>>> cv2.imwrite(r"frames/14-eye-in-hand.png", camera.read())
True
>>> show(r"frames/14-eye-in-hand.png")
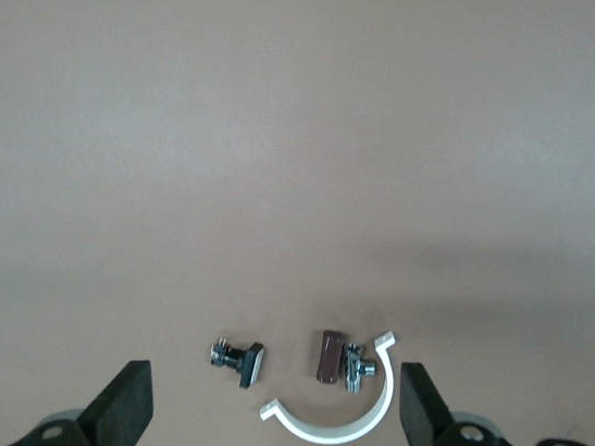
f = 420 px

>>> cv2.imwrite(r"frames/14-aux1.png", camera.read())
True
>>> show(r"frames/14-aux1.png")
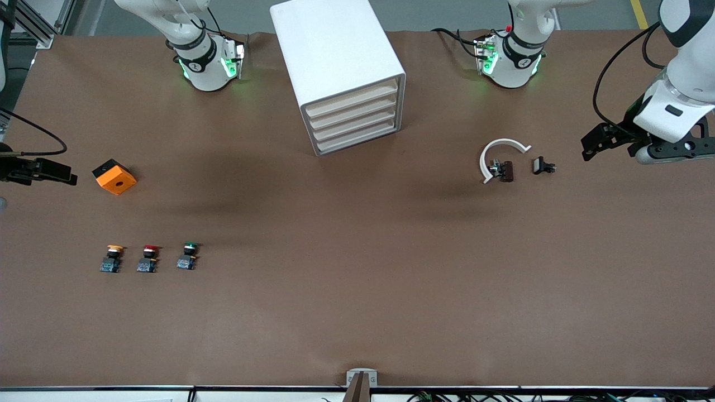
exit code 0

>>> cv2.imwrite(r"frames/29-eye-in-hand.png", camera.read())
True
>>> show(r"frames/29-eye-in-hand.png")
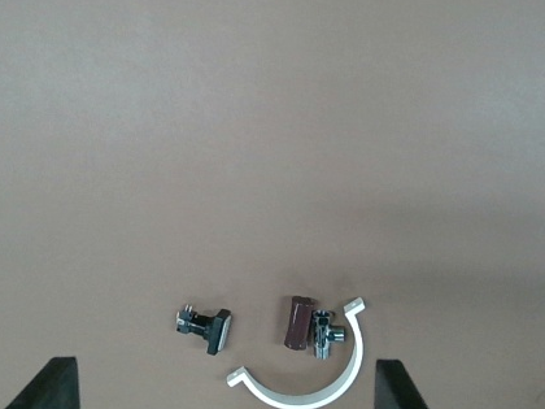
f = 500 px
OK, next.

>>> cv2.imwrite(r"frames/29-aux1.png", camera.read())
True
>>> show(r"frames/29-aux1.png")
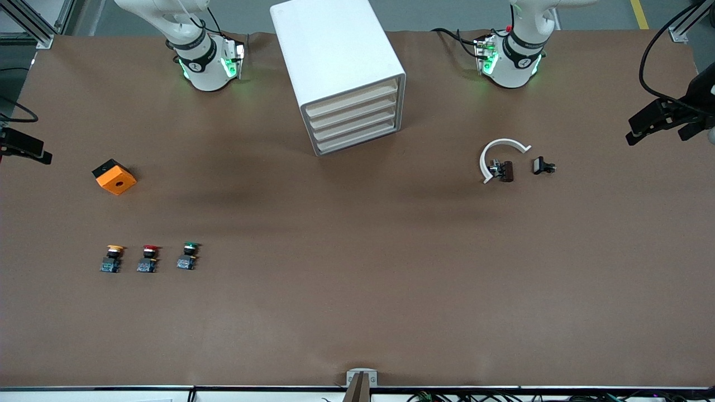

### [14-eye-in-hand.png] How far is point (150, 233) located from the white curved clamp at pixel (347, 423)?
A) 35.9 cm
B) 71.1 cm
A) 35.9 cm

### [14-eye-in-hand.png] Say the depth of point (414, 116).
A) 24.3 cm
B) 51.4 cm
B) 51.4 cm

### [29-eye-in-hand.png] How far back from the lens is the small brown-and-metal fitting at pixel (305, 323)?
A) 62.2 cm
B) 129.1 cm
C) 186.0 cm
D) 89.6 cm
A) 62.2 cm

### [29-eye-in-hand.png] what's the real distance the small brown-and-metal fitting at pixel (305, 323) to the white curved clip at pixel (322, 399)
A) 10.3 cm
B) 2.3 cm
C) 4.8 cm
A) 10.3 cm

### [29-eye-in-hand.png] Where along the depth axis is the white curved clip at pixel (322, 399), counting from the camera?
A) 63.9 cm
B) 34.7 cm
A) 63.9 cm

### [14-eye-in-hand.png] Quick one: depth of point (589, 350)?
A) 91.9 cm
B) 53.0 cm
B) 53.0 cm

